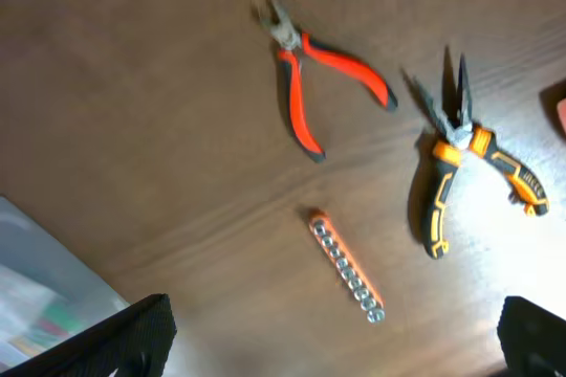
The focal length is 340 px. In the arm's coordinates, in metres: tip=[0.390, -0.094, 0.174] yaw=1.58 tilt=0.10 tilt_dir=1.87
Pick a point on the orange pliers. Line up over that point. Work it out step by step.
Orange pliers: at (295, 41)
Going straight down, the gripper lands at: (311, 144)
Gap right in the image ≈ -0.009 m
Gap up in the image ≈ 0.070 m
Image right, in the arm's axes = (cos(yaw), sin(yaw)) = (cos(1.58), sin(1.58)) = (-0.009, 1.000)
Image up, in the arm's axes = (-sin(yaw), cos(yaw)) = (-1.000, -0.009)
Move = gap right × image right + gap up × image up = -0.009 × (-0.009, 1.000) + 0.070 × (-1.000, -0.009) = (-0.070, -0.010) m
Target = tip + move = (0.390, -0.094) + (-0.070, -0.010) = (0.320, -0.104) m
Length of the move = √((-0.070)² + (-0.010)²) = 0.071 m
Lined up before moving (within 0.02 m)? 0.071 ≥ 0.02, so no
